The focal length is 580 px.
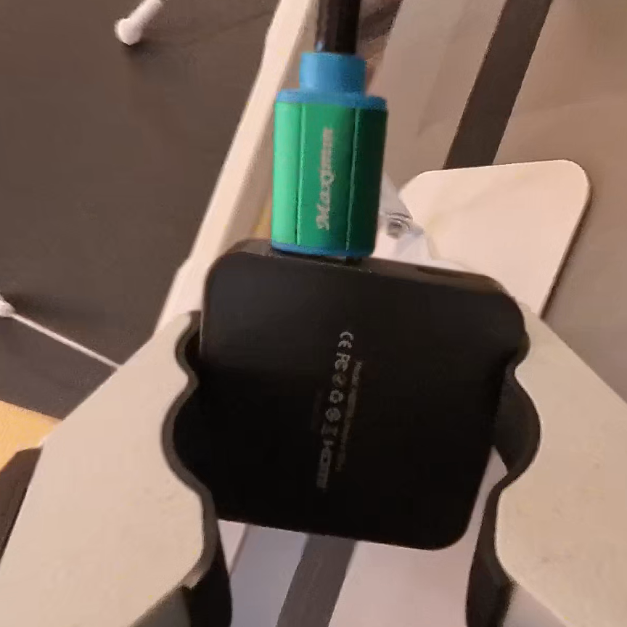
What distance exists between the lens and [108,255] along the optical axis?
26.0 cm

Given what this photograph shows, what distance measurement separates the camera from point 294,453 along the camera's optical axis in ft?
0.39

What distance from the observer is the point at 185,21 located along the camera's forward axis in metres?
0.29

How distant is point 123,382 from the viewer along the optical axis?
106 millimetres

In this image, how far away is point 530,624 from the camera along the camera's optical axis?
0.203 ft

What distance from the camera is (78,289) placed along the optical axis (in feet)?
0.84

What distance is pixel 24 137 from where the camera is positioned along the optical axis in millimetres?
284

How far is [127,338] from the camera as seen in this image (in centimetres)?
24.7

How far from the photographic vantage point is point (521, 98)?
1.312 feet

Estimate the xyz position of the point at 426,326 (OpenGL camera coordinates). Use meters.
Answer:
(0.022, -0.003, -0.110)
